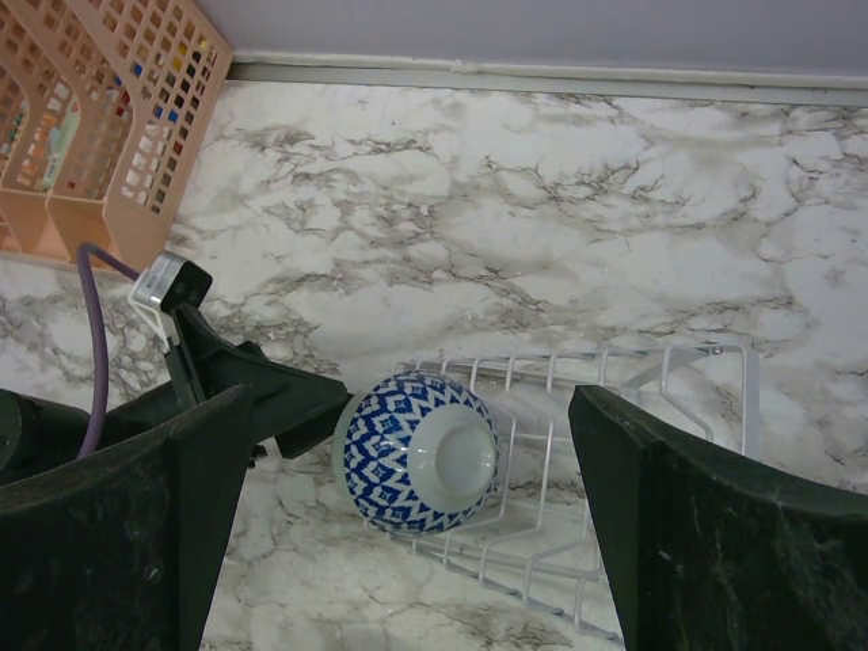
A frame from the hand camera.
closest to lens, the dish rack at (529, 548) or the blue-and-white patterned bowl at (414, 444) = blue-and-white patterned bowl
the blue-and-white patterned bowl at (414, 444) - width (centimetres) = 11.1
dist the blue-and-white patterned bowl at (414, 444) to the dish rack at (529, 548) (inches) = 7.3
